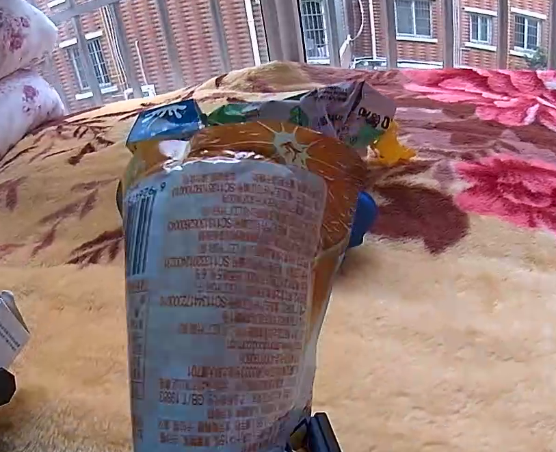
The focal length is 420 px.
How far into the scene is pixel (281, 277), counting from the camera? I need it in centimeters.
=> 8.4
Order pixel (440, 78) and pixel (336, 153) by distance to the camera: which is closest?
=> pixel (336, 153)
When you look at this picture and think about how far things are from the camera, which would you say is nearer, pixel (3, 258) or pixel (230, 225)?
=> pixel (230, 225)
Distance of pixel (427, 52) from the lens? I need it in centimeters.
=> 73.0
